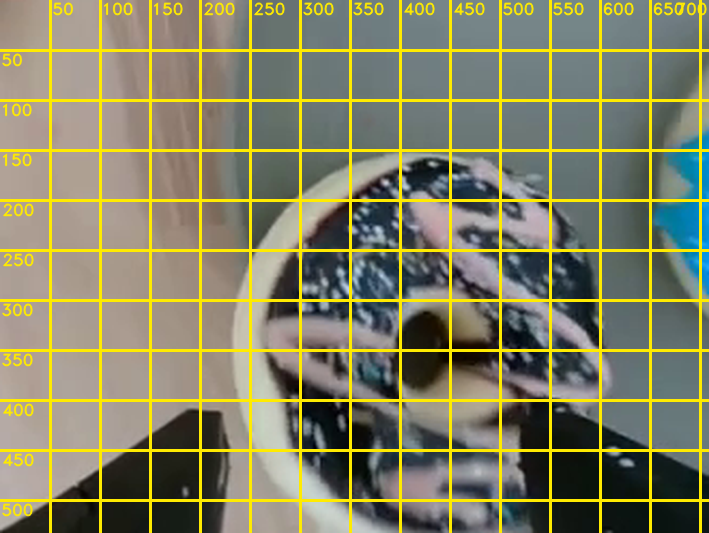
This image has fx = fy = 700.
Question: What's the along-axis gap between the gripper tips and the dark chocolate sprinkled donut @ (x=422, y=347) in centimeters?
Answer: Roughly 3 cm.

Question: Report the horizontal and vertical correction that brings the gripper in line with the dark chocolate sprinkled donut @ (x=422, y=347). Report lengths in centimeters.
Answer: Shift 1 cm right and 0 cm up.

